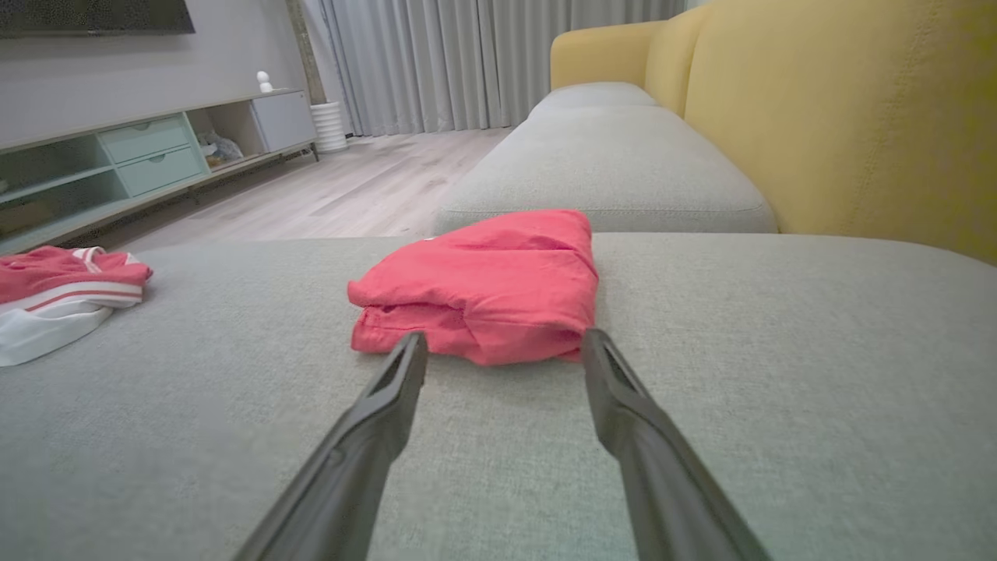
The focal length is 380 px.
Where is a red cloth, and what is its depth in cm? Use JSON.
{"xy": [489, 287], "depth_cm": 22.1}
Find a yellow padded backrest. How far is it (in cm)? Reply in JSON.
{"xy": [843, 94], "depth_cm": 46.4}
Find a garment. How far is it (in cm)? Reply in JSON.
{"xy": [74, 297], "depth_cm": 32.0}
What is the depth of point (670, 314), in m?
0.263
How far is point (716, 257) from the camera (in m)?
0.341
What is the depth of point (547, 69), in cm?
320.2
